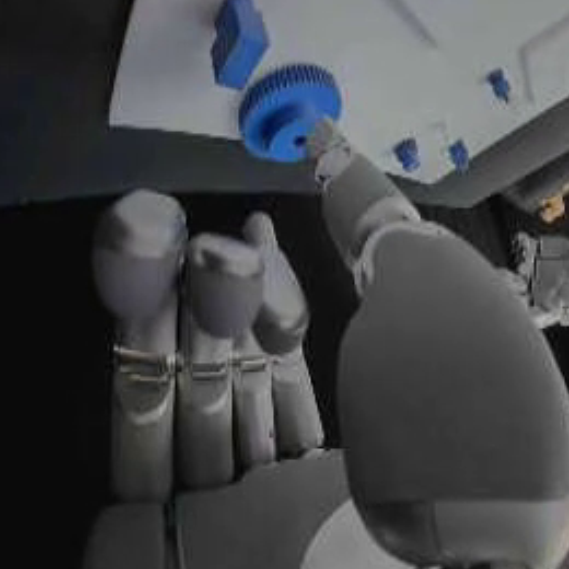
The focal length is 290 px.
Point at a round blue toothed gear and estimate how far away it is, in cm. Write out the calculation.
Pixel: (279, 110)
Edge pixels: (251, 153), (322, 69)
Apparent size = √((322 - 251)² + (153 - 69)²) = 110 px
Physical size ≈ 5.4 cm
Distance from the camera = focal length × physical size / apparent size = 290 × 5.4 / 110 = 14.2 cm
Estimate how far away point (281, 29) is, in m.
0.11
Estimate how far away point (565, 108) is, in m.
0.30
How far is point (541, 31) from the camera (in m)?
0.15
